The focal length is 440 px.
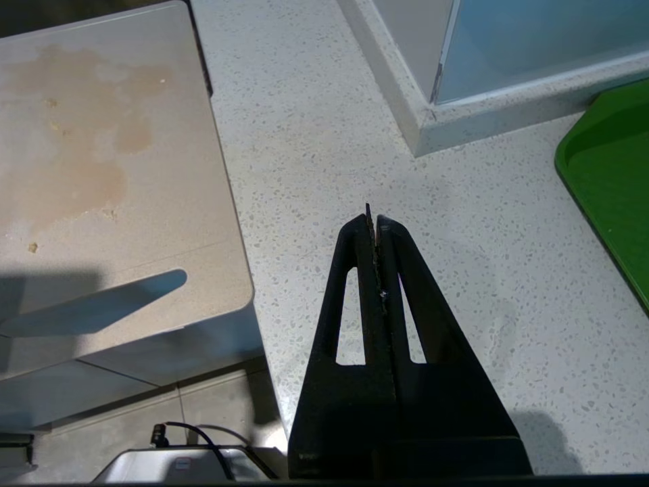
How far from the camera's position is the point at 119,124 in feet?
1.377

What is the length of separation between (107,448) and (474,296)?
1.090 metres

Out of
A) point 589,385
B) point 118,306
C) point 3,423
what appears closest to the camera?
point 589,385

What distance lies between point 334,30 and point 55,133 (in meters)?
0.300

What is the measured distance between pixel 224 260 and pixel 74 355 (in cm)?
13.2

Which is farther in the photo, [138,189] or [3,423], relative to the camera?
[3,423]

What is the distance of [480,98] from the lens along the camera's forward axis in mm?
380

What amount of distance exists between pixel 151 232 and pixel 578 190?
36.1 centimetres

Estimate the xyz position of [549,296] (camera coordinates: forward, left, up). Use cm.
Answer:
(33.3, -17.4, -4.1)

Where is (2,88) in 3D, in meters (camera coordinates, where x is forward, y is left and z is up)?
(0.446, 0.327, 0.157)

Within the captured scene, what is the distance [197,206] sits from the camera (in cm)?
37.9

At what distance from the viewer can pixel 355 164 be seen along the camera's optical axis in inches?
15.51

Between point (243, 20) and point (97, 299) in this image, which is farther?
point (243, 20)

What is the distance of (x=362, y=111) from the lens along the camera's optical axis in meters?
0.421

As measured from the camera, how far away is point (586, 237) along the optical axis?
0.353 metres

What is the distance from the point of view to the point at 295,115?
42.2cm

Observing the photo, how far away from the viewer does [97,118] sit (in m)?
0.424

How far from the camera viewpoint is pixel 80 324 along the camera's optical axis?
0.341m

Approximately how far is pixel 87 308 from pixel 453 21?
1.145ft

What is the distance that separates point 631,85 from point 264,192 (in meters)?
0.357

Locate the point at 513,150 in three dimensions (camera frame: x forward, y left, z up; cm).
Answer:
(39.7, -17.3, 8.5)

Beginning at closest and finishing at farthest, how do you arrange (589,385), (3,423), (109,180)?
(589,385)
(109,180)
(3,423)

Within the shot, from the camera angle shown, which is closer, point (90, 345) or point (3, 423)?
point (90, 345)
